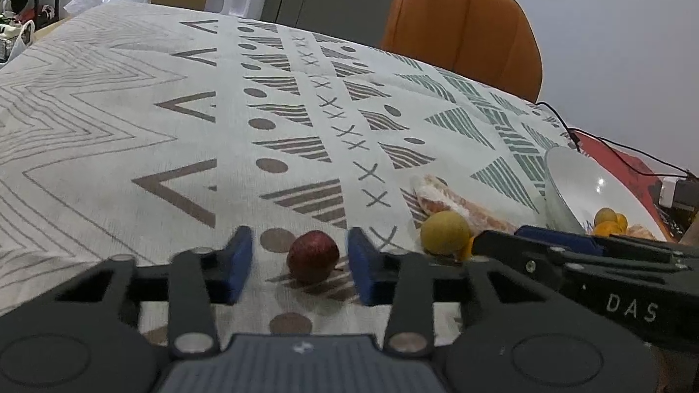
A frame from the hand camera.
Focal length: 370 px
1. To switch this shot from landscape to portrait, suppose you rotate it a quarter turn to the left, counterclockwise. Would the small yellow-green fruit at (446, 234) then sit below or above the small dark red fruit at (312, 258)?
Above
2. If the small yellow-green fruit at (446, 234) and the small dark red fruit at (312, 258) were packed into a tray keeping their left-to-right order from the photo, which end would the small dark red fruit at (312, 258) go in, left or right?
Left
